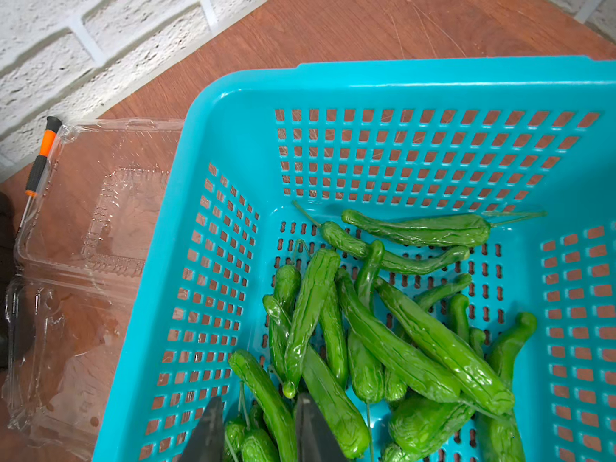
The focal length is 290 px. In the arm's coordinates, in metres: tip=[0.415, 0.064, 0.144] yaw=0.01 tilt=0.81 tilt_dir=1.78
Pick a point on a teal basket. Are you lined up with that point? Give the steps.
Teal basket: pixel (398, 74)
Where the gripper would land if it went straight down: (298, 388)
Gap right in the image ≈ 0.061 m
Gap up in the image ≈ 0.145 m
Image right, in the arm's axes = (cos(yaw), sin(yaw)) = (cos(0.01), sin(0.01)) = (1.000, 0.010)
Image up, in the arm's axes = (-sin(yaw), cos(yaw)) = (-0.010, 1.000)
Move = gap right × image right + gap up × image up = 0.061 × (1.000, 0.010) + 0.145 × (-0.010, 1.000) = (0.060, 0.146) m
New position = tip + move = (0.415, 0.064) + (0.060, 0.146) = (0.475, 0.210) m
Length of the move = √(0.060² + 0.146²) = 0.158 m
Lined up (within 0.02 m)? 0.158 ≥ 0.02, so no
